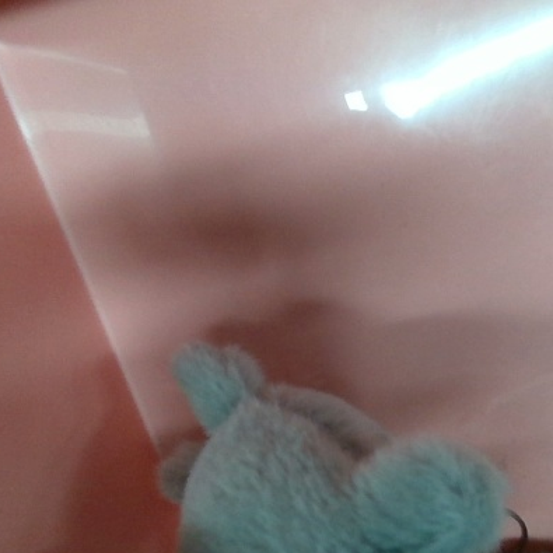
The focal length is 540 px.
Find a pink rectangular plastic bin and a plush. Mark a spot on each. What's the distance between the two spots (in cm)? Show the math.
Pink rectangular plastic bin: pixel (501, 223), depth ≈ 15.2 cm
Plush: pixel (333, 535), depth ≈ 9.7 cm
Difference in the image plane ≈ 8.1 cm
Depth difference = 15.2 − 9.7 = 5.5 cm
Straight-line distance = √(difference in the image plane² + depth difference²) = √(8.1² + 5.5²) = 9.8 cm
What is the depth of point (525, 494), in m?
0.185
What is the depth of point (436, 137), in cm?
14.4
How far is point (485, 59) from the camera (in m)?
0.137
